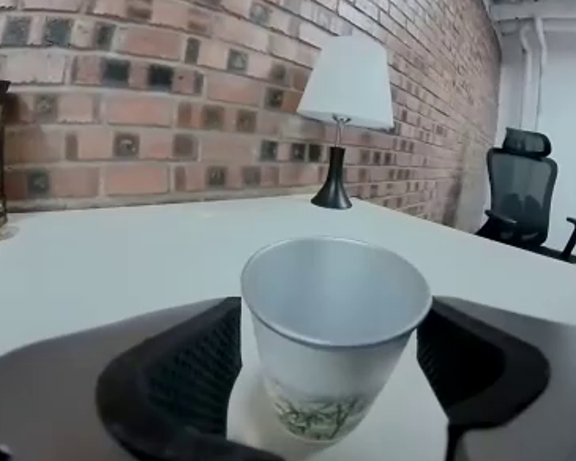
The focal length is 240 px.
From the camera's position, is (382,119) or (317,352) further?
(382,119)

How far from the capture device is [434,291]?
22.6 centimetres

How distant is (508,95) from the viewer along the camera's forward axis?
68.36 inches

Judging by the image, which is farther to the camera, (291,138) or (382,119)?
(291,138)

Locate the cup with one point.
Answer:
(332, 335)

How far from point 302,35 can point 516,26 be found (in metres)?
2.782

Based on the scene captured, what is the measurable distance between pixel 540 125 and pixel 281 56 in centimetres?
293.9

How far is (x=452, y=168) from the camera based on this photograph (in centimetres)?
125.7

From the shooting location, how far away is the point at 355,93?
1.230 feet

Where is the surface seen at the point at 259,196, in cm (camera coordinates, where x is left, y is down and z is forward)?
(6.7, -7.7, 55.2)

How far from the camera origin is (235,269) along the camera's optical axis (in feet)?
0.859

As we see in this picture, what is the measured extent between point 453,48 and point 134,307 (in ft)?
5.355

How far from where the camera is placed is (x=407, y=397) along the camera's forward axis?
12.2cm

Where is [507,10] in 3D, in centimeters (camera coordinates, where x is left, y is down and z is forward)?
(-193.2, -195.4, 100.5)

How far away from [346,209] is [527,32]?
2.946 metres

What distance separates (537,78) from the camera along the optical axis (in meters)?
1.332

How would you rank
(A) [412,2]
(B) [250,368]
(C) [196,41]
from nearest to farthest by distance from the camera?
(B) [250,368]
(C) [196,41]
(A) [412,2]

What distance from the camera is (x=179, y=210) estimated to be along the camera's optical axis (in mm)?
417
